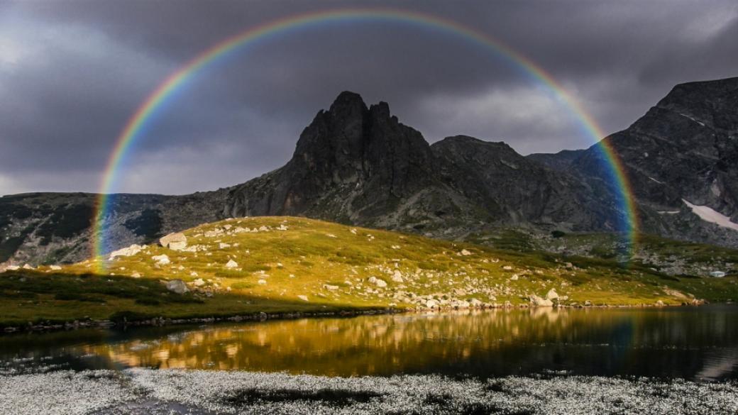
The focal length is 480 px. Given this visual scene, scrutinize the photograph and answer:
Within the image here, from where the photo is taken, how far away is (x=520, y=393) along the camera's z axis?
40188 mm

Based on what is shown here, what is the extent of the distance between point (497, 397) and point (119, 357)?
4402cm

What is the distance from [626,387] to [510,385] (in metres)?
9.92

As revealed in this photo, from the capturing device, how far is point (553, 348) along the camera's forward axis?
209 ft

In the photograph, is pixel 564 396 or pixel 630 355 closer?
pixel 564 396

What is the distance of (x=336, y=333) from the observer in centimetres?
7619

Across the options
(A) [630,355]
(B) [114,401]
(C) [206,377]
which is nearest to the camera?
(B) [114,401]

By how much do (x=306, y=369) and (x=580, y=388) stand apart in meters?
26.2

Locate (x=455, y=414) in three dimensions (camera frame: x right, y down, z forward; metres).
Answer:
(6.09, 14.52, 33.97)

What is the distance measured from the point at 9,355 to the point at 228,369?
29657 millimetres

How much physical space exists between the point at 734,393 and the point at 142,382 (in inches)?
2023

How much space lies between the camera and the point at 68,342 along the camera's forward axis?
67.6 metres

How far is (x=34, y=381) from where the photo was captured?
45000mm

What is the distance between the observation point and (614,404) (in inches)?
1442

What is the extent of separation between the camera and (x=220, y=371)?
49.1 m

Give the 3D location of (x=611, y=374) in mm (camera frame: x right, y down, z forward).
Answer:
(23977, 16500, 47969)

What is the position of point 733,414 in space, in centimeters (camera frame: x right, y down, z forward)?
(2565, 1459, 3412)

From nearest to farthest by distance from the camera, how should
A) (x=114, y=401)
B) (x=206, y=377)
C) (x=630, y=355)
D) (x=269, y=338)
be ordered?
1. (x=114, y=401)
2. (x=206, y=377)
3. (x=630, y=355)
4. (x=269, y=338)

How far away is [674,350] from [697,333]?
2150cm

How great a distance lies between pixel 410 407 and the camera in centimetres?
3572

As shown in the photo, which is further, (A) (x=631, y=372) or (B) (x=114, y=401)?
(A) (x=631, y=372)

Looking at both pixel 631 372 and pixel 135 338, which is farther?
pixel 135 338

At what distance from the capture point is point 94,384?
44.2 m
